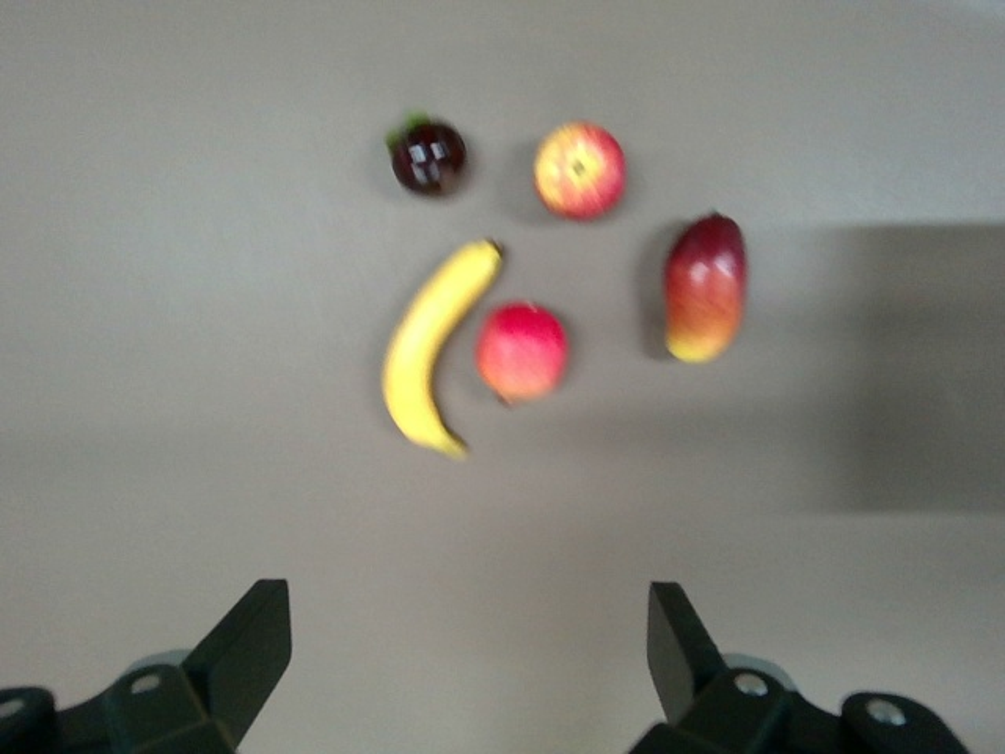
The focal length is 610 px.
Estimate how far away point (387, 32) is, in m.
0.501
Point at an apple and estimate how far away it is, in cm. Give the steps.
Pixel: (581, 161)
Opposite edges: (579, 121), (579, 219)
Size in the image = 219 - 121 = 98 px
Actual size: about 7.1 cm
Distance from the camera = focal length * actual size / size in the image = 610 * 7.1 / 98 = 44.2 cm
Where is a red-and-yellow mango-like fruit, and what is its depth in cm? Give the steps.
Pixel: (707, 263)
Opposite edges: (705, 217), (705, 362)
Size in the image = 362 - 217 = 145 px
Actual size: about 11.9 cm
Distance from the camera = focal length * actual size / size in the image = 610 * 11.9 / 145 = 50.1 cm
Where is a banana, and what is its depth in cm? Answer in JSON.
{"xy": [468, 270], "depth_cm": 50.3}
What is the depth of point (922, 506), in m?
0.581
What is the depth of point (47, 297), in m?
0.534
